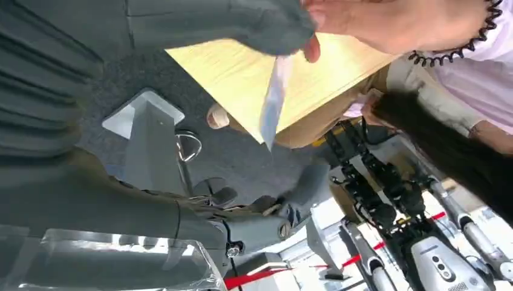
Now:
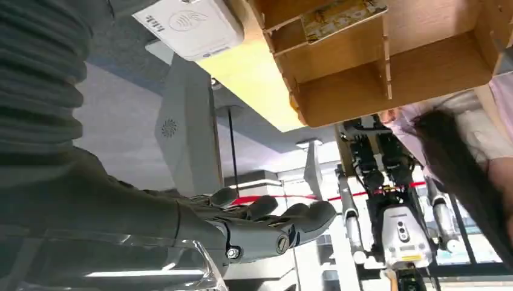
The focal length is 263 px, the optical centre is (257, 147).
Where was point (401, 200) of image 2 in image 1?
[423, 233]
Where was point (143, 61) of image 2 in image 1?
[103, 144]
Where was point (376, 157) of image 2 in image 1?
[378, 193]
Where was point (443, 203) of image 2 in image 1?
[470, 221]
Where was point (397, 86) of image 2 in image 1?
out of view
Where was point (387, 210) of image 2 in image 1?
[413, 246]
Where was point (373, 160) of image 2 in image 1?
[376, 196]
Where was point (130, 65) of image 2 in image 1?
[90, 150]
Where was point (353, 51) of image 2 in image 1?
out of view
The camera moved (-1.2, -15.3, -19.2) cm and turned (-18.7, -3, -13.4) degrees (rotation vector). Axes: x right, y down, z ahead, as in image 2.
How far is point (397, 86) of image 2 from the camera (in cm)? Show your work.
Same point in image 1: out of view, so can't triangulate
Depth ≈ 28.7 cm
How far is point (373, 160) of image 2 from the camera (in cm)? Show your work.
Same point in image 1: (376, 196)
Lens distortion: small
With the camera's turn undone = (376, 196) rotated by (18.7, 3, 13.4) degrees = (385, 138)
Disparity in y = 138 - 160 = -22 px
Pixels from centre = 138 - 147 = -9 px
Depth = (focal length · move down - pixels from centre · move ahead) / disparity = (263 · (-15.3) - (-9) · (-19.2)) / (-22) = (-4023.9 - 172.8) / (-22) = -4196.7 / (-22) = 190.8 cm
